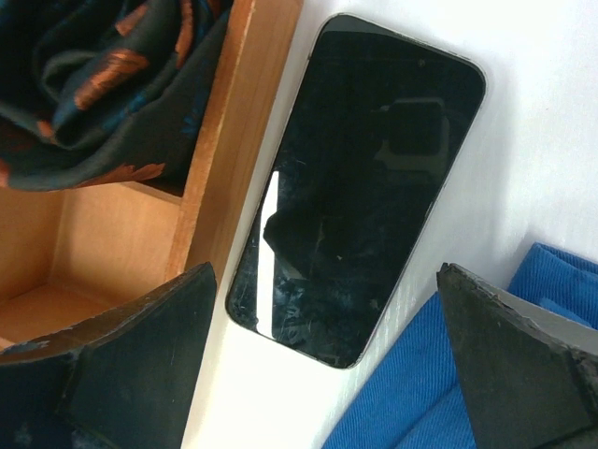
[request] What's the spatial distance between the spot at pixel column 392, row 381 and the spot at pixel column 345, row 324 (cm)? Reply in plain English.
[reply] Around 3.3 centimetres.
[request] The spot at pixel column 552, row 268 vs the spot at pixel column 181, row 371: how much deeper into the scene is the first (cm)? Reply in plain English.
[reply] Something like 3.6 centimetres.
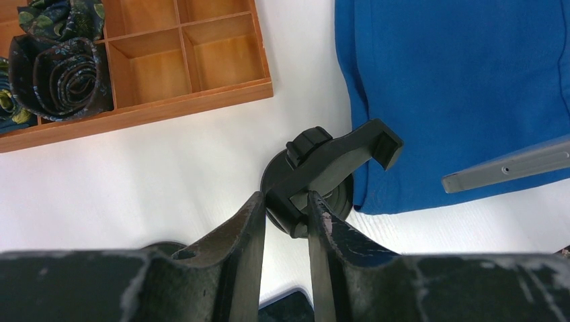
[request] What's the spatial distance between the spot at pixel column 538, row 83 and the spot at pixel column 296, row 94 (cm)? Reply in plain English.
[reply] Around 29.7 centimetres.
